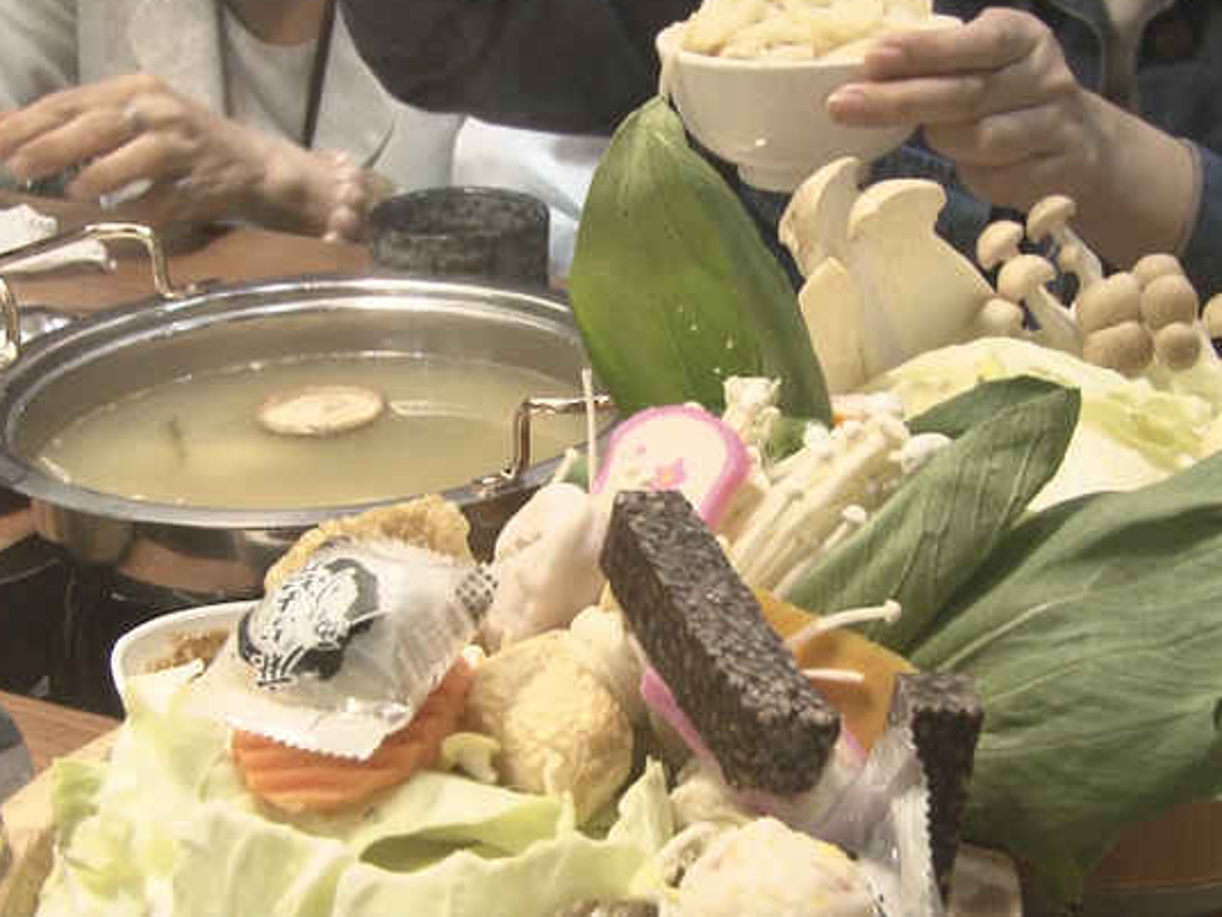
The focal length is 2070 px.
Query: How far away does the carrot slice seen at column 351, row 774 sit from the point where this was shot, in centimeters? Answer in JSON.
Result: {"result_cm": 46.4}
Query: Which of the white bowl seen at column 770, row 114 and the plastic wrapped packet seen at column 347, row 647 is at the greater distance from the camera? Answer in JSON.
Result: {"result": "white bowl"}
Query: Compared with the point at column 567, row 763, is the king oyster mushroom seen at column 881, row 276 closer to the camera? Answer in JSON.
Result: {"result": false}
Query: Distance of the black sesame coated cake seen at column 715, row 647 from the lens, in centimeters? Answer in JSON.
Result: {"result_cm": 45.2}
